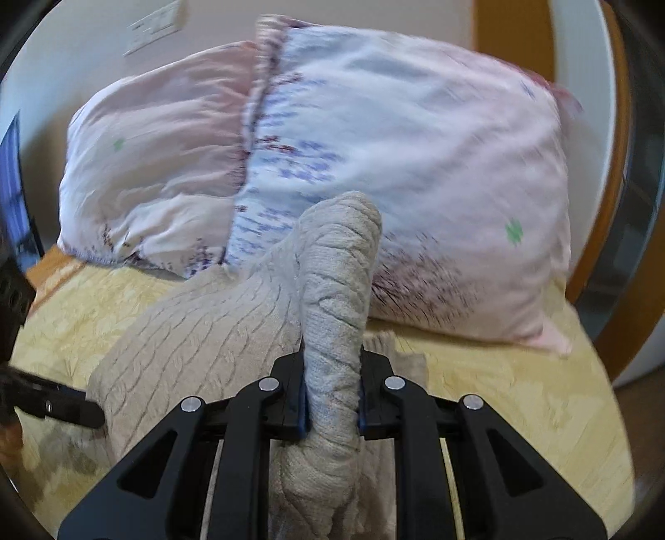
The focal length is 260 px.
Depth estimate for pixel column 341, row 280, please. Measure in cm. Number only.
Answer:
9.1
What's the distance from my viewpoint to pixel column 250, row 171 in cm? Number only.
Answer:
27.5
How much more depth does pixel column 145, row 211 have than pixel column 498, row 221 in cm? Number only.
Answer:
8.9
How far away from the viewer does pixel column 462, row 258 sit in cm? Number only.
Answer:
21.4
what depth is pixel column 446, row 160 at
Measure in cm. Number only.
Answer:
20.2
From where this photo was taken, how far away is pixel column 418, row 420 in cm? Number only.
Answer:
6.0
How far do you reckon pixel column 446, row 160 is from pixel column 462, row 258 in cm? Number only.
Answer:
9.2
